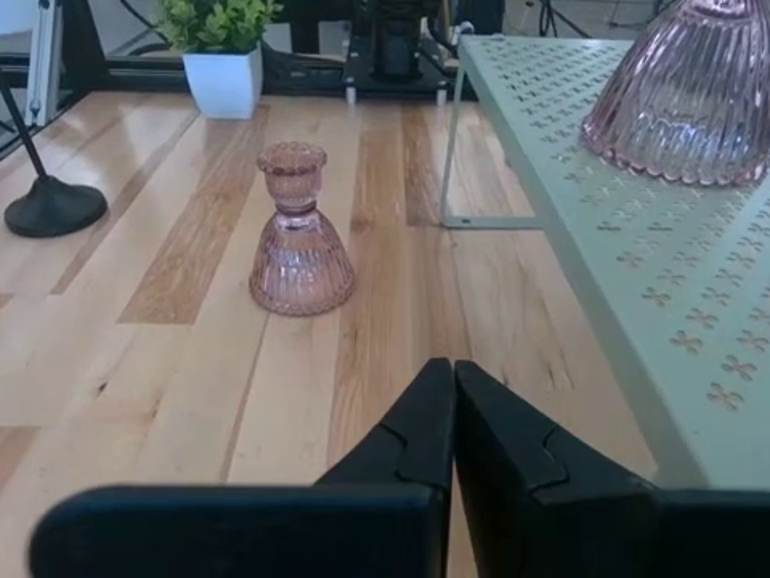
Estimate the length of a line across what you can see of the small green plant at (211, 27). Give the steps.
Physical size: about 10.3 cm
Opposite edges: (158, 27), (265, 27)
Size in pixels = 265 - 158 = 107 px
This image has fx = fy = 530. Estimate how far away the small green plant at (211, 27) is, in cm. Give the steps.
Distance = focal length * physical size / size in pixels = 530 * 10.3 / 107 = 51.0 cm
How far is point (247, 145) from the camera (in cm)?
50.7
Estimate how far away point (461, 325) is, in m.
0.32
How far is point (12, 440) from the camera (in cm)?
24.4
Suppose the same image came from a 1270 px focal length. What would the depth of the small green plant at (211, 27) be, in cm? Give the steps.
Distance = focal length * physical size / size in pixels = 1270 * 10.3 / 107 = 122.3 cm
